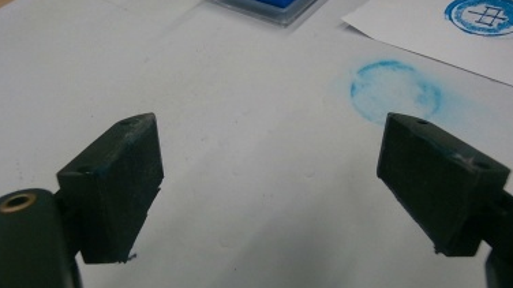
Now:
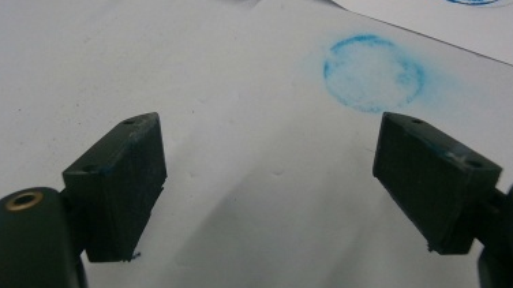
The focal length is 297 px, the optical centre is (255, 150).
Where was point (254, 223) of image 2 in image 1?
[287, 215]
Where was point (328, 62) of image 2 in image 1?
[354, 83]
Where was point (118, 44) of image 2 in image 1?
[172, 64]
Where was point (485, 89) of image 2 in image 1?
[497, 110]
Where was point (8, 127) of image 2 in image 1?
[82, 130]
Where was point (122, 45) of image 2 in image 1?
[176, 65]
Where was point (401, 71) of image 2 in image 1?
[420, 92]
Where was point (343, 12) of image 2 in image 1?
[369, 41]
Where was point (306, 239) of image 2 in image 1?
[332, 231]
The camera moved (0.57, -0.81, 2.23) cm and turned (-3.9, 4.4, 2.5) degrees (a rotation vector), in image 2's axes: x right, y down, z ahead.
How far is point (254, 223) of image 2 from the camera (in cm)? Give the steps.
In image 1: (287, 215)
Lens distortion: small
With the camera's turn undone = (287, 215) rotated by (3.9, -4.4, -2.5) degrees = (266, 193)
Shift in y = 193 - 223 = -30 px
Pixels from centre = 193 - 150 = 43 px
Depth = (focal length · move down - pixels from centre · move ahead) / shift = (297 · (-0.81) - 43 · 2.23) / (-30) = (-240.57 - 95.89) / (-30) = -336.46 / (-30) = 11.2 cm
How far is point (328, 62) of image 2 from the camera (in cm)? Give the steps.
In image 1: (354, 83)
Lens distortion: small
With the camera's turn undone = (354, 83) rotated by (3.9, -4.4, -2.5) degrees = (327, 59)
Shift in y = 59 - 62 = -3 px, too small to triangulate
Estimated depth ≈ 14.8 cm
